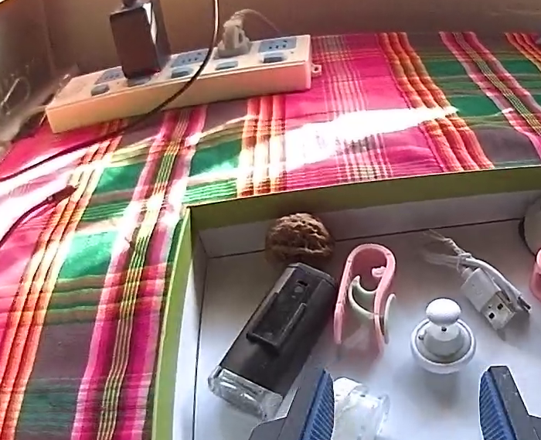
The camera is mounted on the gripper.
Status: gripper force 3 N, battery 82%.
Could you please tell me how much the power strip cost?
Sorry, the photo can't show that.
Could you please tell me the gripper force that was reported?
The reported gripper force is 3 N.
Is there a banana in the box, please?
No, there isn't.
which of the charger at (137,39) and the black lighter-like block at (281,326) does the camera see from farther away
charger
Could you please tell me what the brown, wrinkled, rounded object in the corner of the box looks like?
It looks like a walnut.
